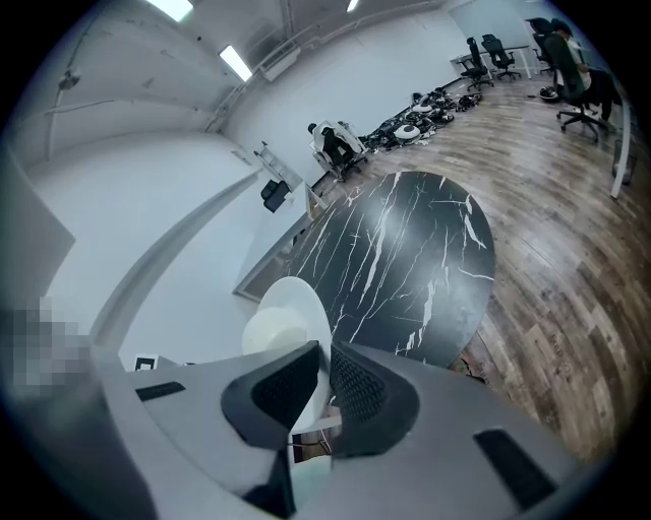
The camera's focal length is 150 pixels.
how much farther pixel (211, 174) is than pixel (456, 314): 1.5 m
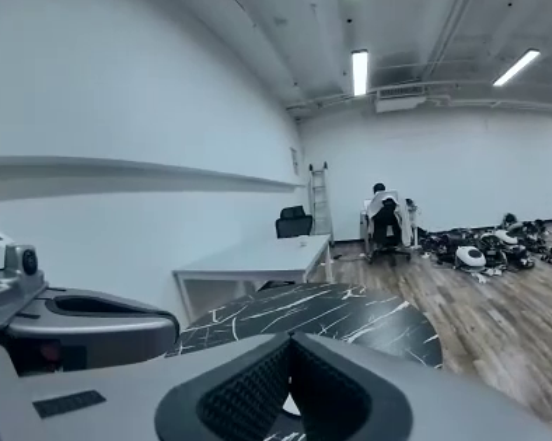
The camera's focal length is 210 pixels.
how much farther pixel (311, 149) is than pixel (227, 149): 2.7 m
